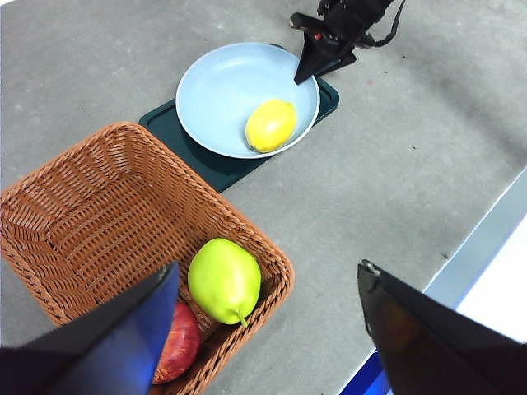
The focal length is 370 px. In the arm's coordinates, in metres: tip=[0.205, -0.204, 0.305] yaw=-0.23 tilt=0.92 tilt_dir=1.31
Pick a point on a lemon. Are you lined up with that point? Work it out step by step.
Lemon: pixel (272, 124)
Going straight down, the gripper lands at: (260, 378)
Gap right in the image ~ 0.011 m
Gap up in the image ~ 0.284 m
Image right, in the arm's axes = (cos(yaw), sin(yaw)) = (cos(-0.23), sin(-0.23)) = (0.974, -0.228)
Image up, in the arm's axes = (-sin(yaw), cos(yaw)) = (0.228, 0.974)
Move = gap right * image right + gap up * image up = 0.011 * (0.974, -0.228) + 0.284 * (0.228, 0.974) = (0.075, 0.274) m
New position = tip + move = (0.205, -0.204) + (0.075, 0.274) = (0.280, 0.070) m
Length of the move = sqrt(0.075**2 + 0.274**2) = 0.284 m
Lined up (within 0.02 m)? 0.284 >= 0.02, so no
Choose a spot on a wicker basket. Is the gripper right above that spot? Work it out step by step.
Wicker basket: pixel (90, 197)
Going straight down, the gripper lands at: (260, 378)
Gap right in the image ~ -0.211 m
Gap up in the image ~ 0.197 m
Image right, in the arm's axes = (cos(yaw), sin(yaw)) = (cos(-0.23), sin(-0.23)) = (0.974, -0.228)
Image up, in the arm's axes = (-sin(yaw), cos(yaw)) = (0.228, 0.974)
Move = gap right * image right + gap up * image up = -0.211 * (0.974, -0.228) + 0.197 * (0.228, 0.974) = (-0.161, 0.240) m
New position = tip + move = (0.205, -0.204) + (-0.161, 0.240) = (0.044, 0.036) m
Length of the move = sqrt((-0.161)**2 + 0.240**2) = 0.289 m
Lined up (within 0.02 m)? 0.289 >= 0.02, so no
